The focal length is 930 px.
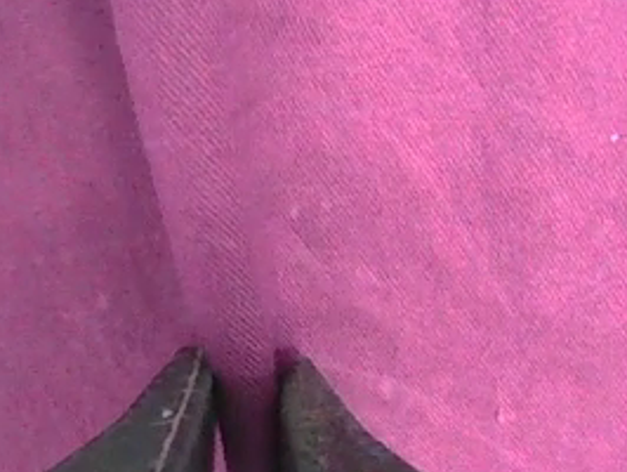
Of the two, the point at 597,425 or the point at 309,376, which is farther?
the point at 597,425

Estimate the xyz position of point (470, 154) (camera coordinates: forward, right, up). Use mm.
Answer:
(139, 23, 12)

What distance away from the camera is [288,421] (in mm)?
114

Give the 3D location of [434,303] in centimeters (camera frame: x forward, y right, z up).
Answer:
(14.5, 1.9, -1.0)

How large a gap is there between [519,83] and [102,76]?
6.1 centimetres

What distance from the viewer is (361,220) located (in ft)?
0.46

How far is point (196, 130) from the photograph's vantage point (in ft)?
0.43

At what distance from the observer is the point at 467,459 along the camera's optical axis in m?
0.15

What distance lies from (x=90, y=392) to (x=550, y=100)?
0.273 feet

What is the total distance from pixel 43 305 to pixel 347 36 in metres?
0.06

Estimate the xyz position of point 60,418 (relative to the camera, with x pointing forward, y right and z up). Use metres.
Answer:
(0.145, -0.040, -0.029)

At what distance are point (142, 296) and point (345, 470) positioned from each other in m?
0.06

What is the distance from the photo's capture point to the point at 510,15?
13.5 cm

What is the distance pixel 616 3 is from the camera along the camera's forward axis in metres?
0.14

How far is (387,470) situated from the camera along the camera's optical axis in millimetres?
94

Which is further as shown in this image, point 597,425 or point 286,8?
point 597,425

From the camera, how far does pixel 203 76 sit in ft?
0.42

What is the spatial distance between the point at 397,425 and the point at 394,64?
2.24 inches

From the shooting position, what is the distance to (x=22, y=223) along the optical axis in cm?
13.7

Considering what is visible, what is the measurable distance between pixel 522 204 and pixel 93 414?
2.93 inches
